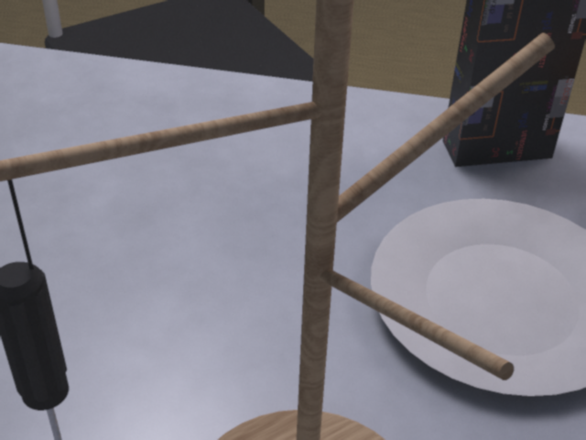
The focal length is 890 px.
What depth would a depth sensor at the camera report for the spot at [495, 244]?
around 73.3 cm

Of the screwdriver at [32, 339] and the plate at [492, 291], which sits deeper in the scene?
the plate

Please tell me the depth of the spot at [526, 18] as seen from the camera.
around 71.7 cm

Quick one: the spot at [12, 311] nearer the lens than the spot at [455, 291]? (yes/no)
yes

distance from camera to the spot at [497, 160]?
around 81.5 cm

